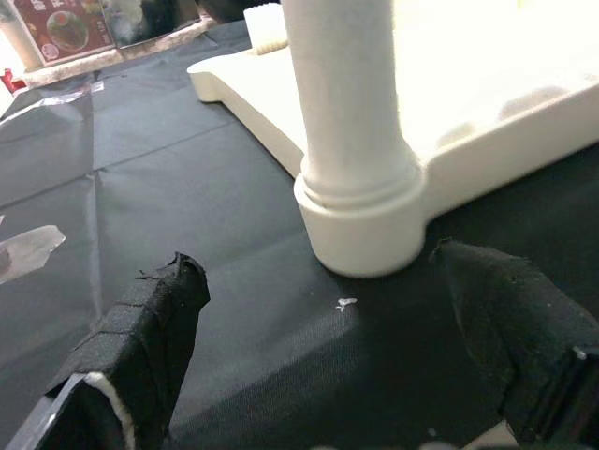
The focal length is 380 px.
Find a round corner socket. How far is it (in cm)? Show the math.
Position in the image: (369, 241)
Edges: (306, 226), (424, 224)
Apparent size = sqrt((424 - 306)^2 + (226 - 224)^2) = 118 px
Real size ≈ 4.9 cm
Distance = focal length * real size / apparent size = 380 * 4.9 / 118 = 15.8 cm
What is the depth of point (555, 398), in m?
0.062
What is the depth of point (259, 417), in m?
0.132
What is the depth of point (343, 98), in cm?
12.7
